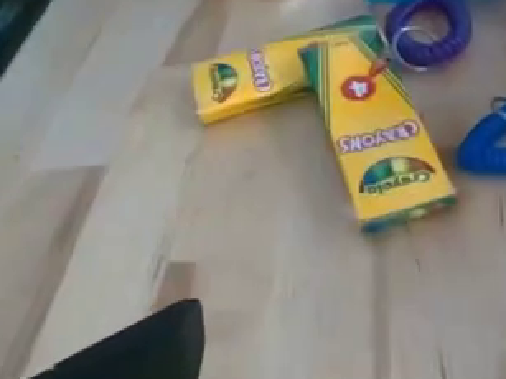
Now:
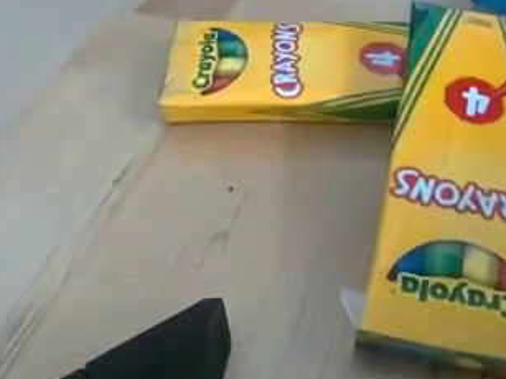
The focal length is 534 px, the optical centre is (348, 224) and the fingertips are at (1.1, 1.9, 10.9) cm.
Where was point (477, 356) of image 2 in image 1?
[421, 205]
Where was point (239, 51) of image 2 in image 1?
[231, 73]
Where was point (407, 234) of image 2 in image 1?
[359, 168]
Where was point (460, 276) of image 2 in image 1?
[393, 174]
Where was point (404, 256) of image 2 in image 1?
[362, 178]
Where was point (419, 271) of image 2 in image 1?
[373, 181]
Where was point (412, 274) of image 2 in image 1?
[370, 184]
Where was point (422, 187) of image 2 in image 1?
[354, 143]
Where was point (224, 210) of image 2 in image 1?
[252, 165]
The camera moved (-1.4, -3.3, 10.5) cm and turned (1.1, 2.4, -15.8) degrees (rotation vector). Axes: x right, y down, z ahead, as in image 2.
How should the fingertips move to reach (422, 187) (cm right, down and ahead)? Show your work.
Same point in image 1: (354, 143)
Lens distortion: small
Corrected for the turn = (354, 143) rotated by (-1.1, -2.4, 15.8) degrees = (352, 155)
Shift in x = 352 - 422 = -70 px
Pixels from centre = 352 - 348 = 4 px
Depth = (focal length * move right - pixels from centre * move ahead) / shift = (534 * (-1.4) - 4 * 10.5) / (-70) = (-747.6 - 42) / (-70) = -789.6 / (-70) = 11.3 cm
Right of the camera = (x - centre x) * depth / focal length = (422 - 348) * 11.3 / 534 = 1.6 cm
Down from the camera = (y - centre y) * depth / focal length = (187 - 224) * 11.3 / 534 = -0.8 cm
From the fingertips = (right, down, depth) - fingertips = (1.6, -0.8, 11.3) - (1.1, 1.9, 10.9) = (0.5, -2.7, 0.4) cm
If I closed now, would that point be between the fingertips? no
